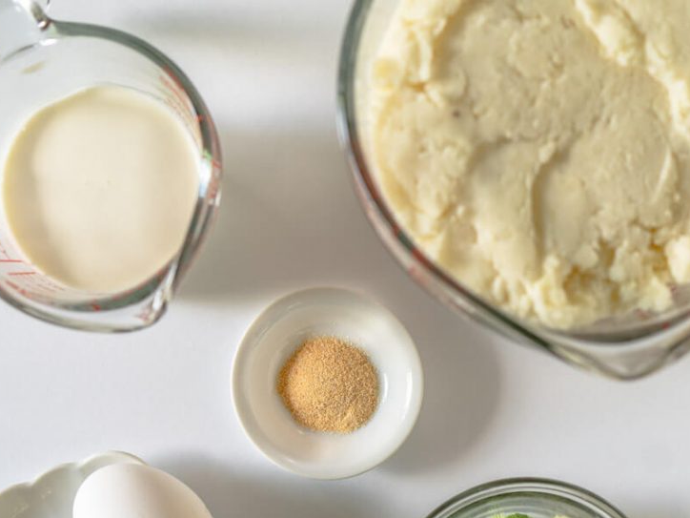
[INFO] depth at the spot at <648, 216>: 426 millimeters
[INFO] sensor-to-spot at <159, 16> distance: 500 millimeters
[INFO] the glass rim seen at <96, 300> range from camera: 462 millimeters
